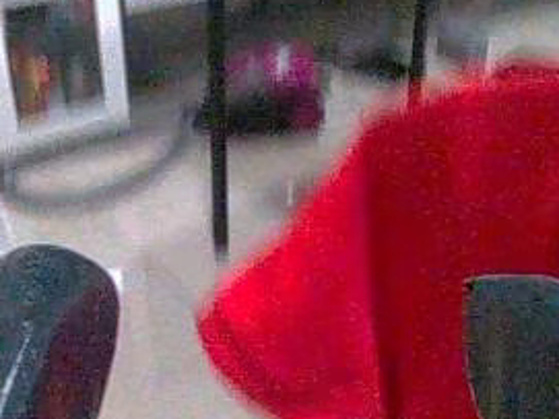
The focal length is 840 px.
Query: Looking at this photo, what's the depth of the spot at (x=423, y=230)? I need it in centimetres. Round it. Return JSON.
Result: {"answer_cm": 34}
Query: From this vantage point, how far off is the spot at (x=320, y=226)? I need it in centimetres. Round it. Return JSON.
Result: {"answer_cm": 37}
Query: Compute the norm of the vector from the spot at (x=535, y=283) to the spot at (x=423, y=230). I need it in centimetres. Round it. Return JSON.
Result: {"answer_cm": 25}
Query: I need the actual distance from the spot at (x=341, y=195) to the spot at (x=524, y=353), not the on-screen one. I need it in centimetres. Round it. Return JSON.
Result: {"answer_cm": 27}
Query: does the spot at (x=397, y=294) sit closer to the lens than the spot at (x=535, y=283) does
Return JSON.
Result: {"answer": false}
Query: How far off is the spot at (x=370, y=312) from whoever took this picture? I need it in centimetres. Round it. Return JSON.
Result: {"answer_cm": 37}
